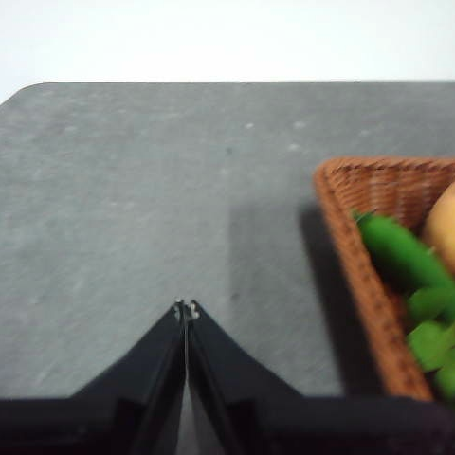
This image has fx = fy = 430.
Prompt: What distance is the wicker basket near <401, 189> from the robot's fingertips (cm)?
Response: The fingertips are 27.5 cm from the wicker basket near <401, 189>.

